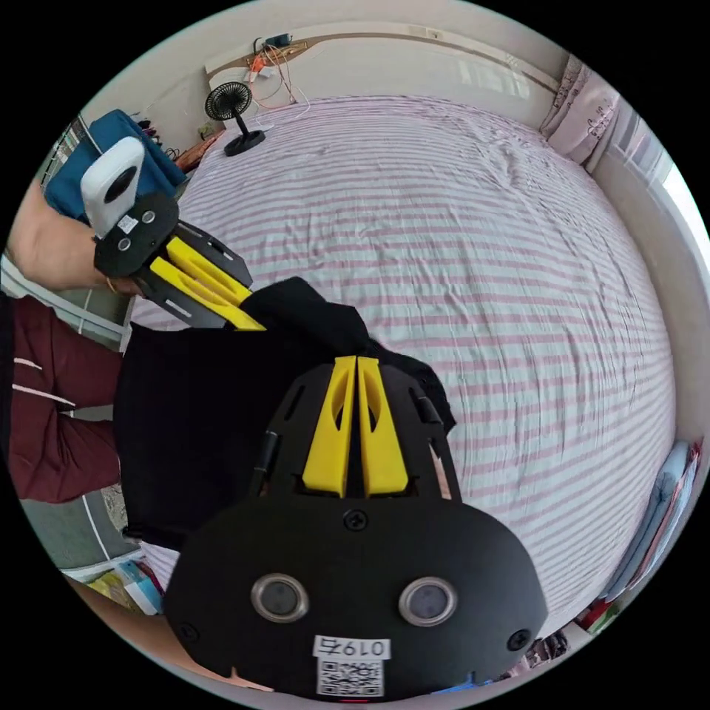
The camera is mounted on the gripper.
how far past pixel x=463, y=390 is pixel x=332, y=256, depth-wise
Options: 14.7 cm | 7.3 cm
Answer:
7.3 cm
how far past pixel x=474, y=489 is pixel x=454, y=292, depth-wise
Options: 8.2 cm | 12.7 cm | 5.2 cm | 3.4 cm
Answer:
8.2 cm
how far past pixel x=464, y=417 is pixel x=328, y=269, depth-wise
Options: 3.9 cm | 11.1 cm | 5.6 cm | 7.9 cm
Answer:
7.9 cm
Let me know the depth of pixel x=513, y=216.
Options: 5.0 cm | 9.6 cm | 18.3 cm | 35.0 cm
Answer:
35.0 cm
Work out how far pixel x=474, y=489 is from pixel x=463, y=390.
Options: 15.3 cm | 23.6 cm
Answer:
15.3 cm
